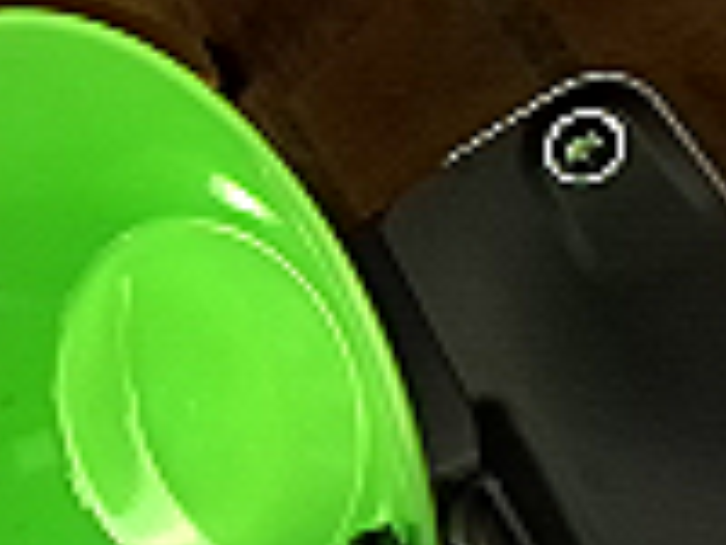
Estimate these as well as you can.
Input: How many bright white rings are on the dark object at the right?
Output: Just one
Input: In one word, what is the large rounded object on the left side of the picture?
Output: Bowl
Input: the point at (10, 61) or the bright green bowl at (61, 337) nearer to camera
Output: point at (10, 61)
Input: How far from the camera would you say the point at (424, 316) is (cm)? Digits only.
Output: 56.1
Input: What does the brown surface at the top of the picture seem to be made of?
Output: It seems to be made of wood.
